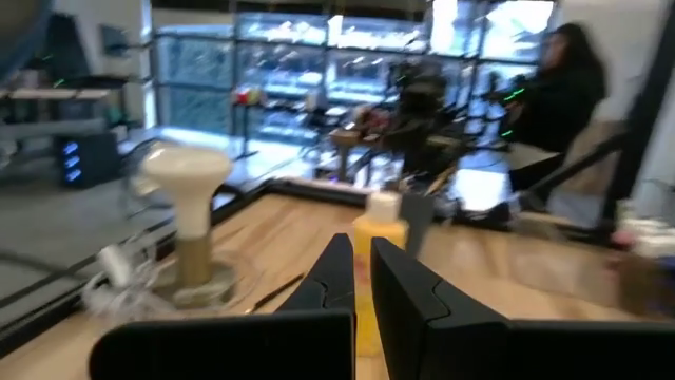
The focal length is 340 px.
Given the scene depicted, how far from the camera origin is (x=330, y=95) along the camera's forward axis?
427.2 centimetres

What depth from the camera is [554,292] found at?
50.0 cm

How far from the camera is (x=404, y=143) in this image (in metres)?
0.543

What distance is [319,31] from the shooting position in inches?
163.03

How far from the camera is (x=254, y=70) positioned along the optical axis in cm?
435.9

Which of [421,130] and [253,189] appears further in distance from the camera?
[253,189]

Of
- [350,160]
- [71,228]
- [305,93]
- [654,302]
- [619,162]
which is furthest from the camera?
[305,93]

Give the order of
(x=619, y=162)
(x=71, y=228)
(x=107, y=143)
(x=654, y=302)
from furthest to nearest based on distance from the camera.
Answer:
(x=107, y=143) → (x=71, y=228) → (x=619, y=162) → (x=654, y=302)

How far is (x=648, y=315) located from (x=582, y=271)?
11.8cm

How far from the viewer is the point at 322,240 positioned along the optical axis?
596mm

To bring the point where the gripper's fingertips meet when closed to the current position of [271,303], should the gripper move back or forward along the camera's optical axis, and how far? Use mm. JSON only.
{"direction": "forward", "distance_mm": 303}

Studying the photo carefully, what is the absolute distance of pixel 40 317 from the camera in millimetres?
328

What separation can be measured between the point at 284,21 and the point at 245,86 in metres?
0.933

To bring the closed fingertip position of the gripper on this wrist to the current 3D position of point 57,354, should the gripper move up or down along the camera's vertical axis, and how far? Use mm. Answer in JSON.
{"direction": "down", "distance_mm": 127}

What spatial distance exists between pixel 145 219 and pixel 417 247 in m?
2.742

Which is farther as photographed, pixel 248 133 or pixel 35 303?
pixel 248 133

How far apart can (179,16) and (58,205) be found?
282.4 centimetres

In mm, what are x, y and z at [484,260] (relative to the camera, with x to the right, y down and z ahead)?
(249, 115, 585)

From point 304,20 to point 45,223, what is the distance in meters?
3.333

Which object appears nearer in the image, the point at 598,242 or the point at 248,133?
the point at 598,242

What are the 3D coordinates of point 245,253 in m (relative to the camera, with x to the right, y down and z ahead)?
(-0.145, 0.093, 0.522)

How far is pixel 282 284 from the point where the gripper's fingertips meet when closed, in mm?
369

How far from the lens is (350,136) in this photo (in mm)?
2090

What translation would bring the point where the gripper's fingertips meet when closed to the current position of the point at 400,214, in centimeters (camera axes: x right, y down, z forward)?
(7.8, 1.2, 38.9)

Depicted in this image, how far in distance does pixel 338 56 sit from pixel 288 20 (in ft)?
2.463

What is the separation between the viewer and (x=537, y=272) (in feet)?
1.819

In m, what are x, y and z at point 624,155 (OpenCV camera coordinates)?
(0.531, -0.070, 0.629)
